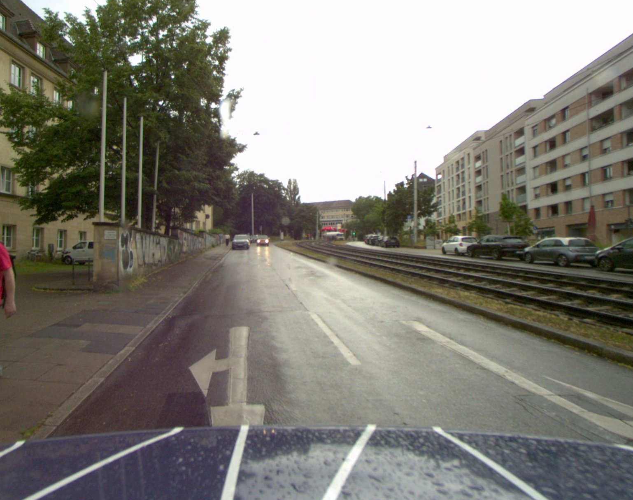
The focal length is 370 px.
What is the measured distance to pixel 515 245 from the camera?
25489mm

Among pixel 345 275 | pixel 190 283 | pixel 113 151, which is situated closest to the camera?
pixel 190 283

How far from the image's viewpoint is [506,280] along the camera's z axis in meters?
14.7

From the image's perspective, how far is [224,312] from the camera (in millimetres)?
8097

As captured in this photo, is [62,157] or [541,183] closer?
[62,157]

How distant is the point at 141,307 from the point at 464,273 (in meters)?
13.3

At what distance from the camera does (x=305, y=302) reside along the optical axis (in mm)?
9215

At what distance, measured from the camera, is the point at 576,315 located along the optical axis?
312 inches

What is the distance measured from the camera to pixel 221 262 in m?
21.8

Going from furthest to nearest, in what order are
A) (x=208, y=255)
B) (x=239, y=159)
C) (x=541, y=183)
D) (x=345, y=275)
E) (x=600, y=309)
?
(x=541, y=183), (x=208, y=255), (x=239, y=159), (x=345, y=275), (x=600, y=309)

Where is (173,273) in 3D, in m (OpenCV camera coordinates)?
(-5.76, 0.97, 14.01)

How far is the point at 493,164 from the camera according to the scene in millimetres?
71691

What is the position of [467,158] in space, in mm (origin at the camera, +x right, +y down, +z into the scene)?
(29067, -18801, 83375)

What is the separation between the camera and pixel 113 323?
6458 millimetres

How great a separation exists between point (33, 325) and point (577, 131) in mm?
58151

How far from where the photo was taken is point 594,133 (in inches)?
1867

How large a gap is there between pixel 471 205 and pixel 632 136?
3833cm

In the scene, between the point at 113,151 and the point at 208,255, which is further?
the point at 208,255

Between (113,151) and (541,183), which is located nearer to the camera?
(113,151)

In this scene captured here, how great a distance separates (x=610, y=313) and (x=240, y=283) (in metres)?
9.25

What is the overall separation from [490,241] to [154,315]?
2453cm

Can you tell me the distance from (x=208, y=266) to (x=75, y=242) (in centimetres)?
1914

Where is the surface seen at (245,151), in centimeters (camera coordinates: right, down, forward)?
(-511, -670, 2476)
